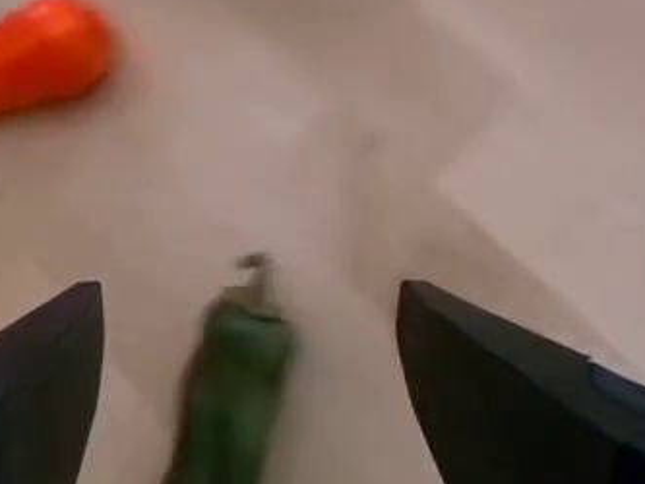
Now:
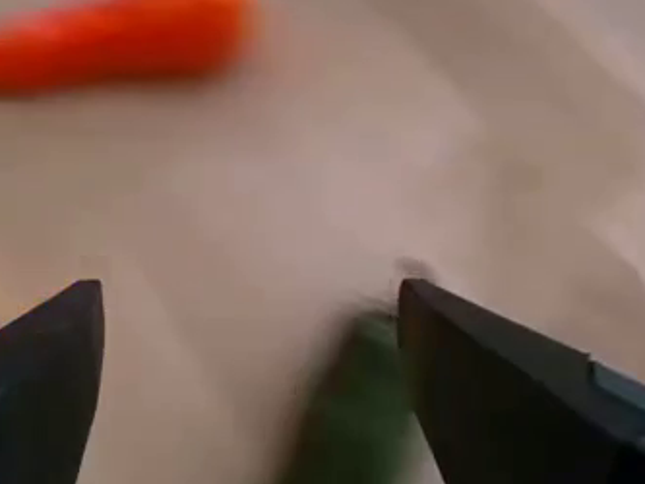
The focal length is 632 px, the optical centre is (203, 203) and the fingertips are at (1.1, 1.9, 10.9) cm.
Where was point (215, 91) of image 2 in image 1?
[93, 109]
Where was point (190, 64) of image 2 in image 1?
[65, 89]
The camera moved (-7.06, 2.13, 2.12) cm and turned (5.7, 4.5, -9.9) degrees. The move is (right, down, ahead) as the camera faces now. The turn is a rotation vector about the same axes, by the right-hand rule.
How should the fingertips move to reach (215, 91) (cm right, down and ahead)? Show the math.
In image 1: (93, 109)
Lens distortion: small
With the camera's turn undone = (93, 109) rotated by (-5.7, -4.5, 9.9) degrees = (55, 149)
Shift in x = 55 - 215 = -160 px
Pixels from centre = 55 - 203 = -148 px
Depth = (focal length × move right - pixels from centre × move ahead) / shift = (632 × (-7.06) - (-148) × 2.12) / (-160) = (-4461.92 - (-313.76)) / (-160) = -4148.16 / (-160) = 25.9 cm
Right of the camera = (x - centre x) × depth / focal length = (215 - 203) × 25.9 / 632 = 0.5 cm
Down from the camera = (y - centre y) × depth / focal length = (91 - 203) × 25.9 / 632 = -4.6 cm
From the fingertips = (right, down, depth) - fingertips = (0.5, -4.6, 25.9) - (1.1, 1.9, 10.9) = (-0.6, -6.5, 15.0) cm
Between the fingers? no
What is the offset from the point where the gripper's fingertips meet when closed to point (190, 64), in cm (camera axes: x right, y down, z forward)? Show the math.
In image 1: (65, 89)
Lens distortion: small
With the camera's turn undone = (65, 89) rotated by (-5.7, -4.5, 9.9) degrees = (31, 125)
Shift in x = 31 - 190 = -159 px
Pixels from centre = 31 - 203 = -172 px
Depth = (focal length × move right - pixels from centre × move ahead) / shift = (632 × (-7.06) - (-172) × 2.12) / (-159) = (-4461.92 - (-364.64)) / (-159) = -4097.28 / (-159) = 25.8 cm
Right of the camera = (x - centre x) × depth / focal length = (190 - 203) × 25.8 / 632 = -0.5 cm
Down from the camera = (y - centre y) × depth / focal length = (64 - 203) × 25.8 / 632 = -5.7 cm
From the fingertips = (right, down, depth) - fingertips = (-0.5, -5.7, 25.8) - (1.1, 1.9, 10.9) = (-1.6, -7.6, 14.9) cm
Between the fingers? no
